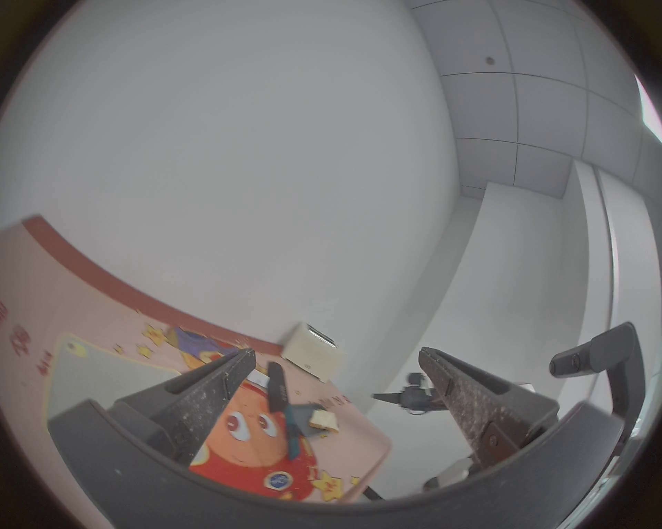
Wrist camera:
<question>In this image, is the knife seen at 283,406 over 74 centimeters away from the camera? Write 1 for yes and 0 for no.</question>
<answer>0</answer>
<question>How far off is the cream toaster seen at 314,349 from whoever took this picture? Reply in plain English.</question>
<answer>The z-distance from the camera to the cream toaster seen at 314,349 is 69.5 centimeters.</answer>
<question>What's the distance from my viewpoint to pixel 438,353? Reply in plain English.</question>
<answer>The distance from the camera to pixel 438,353 is 8.2 centimeters.</answer>
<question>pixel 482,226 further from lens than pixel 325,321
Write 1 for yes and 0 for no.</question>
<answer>1</answer>
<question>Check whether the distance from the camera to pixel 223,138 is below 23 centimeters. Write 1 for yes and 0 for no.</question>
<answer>0</answer>
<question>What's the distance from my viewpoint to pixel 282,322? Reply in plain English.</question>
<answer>Relative to the camera, pixel 282,322 sits at a depth of 74.1 centimeters.</answer>
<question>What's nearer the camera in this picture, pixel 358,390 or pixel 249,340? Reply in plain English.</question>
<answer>Checking pixel 358,390 against pixel 249,340, the one with less depth is pixel 249,340.</answer>
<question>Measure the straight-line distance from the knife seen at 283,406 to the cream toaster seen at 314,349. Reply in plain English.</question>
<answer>Taking depth into account, the knife seen at 283,406 and the cream toaster seen at 314,349 are 35.1 centimeters apart.</answer>
